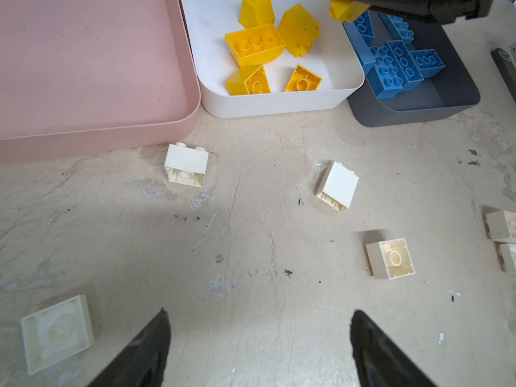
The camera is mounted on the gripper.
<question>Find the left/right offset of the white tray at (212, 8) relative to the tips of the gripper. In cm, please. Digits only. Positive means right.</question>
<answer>-5.4</answer>
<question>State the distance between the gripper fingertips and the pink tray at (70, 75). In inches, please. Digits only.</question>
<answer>10.1</answer>
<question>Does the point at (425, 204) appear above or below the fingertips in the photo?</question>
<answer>above</answer>
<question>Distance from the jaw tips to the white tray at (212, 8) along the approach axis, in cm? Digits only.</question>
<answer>29.0</answer>
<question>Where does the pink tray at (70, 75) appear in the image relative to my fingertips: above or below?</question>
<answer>above</answer>
